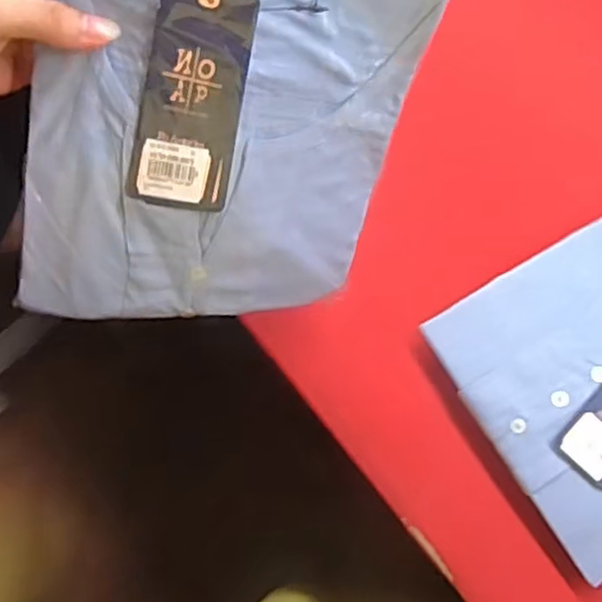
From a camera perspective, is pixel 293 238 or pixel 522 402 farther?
pixel 522 402

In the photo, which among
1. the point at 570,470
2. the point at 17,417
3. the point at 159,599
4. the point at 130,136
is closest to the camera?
the point at 130,136

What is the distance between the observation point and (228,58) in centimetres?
33.7

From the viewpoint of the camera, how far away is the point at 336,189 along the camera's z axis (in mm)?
424

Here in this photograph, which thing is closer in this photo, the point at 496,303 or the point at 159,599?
the point at 496,303

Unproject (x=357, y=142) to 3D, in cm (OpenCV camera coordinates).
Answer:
(3.4, -9.6, 40.7)

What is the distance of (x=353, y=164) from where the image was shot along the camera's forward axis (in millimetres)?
417

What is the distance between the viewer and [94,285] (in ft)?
1.347

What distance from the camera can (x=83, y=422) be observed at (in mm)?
1269

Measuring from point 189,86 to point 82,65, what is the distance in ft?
0.179

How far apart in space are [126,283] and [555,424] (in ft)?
0.980

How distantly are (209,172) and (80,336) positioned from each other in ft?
3.102

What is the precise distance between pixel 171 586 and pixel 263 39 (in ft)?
3.681

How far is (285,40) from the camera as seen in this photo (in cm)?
34.5

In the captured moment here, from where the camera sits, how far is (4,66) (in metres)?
0.365

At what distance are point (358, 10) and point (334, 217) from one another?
132mm

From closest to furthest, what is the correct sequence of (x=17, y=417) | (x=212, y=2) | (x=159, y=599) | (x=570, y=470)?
(x=212, y=2), (x=570, y=470), (x=159, y=599), (x=17, y=417)

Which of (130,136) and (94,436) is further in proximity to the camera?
(94,436)

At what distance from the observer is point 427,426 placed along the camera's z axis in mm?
527

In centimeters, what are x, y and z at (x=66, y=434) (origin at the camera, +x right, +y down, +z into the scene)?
(-41.5, 23.4, 126.9)

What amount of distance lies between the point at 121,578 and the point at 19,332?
0.474 metres

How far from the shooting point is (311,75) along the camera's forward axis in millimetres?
365

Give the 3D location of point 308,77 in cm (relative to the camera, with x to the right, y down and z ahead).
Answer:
(0.4, -12.2, 36.5)
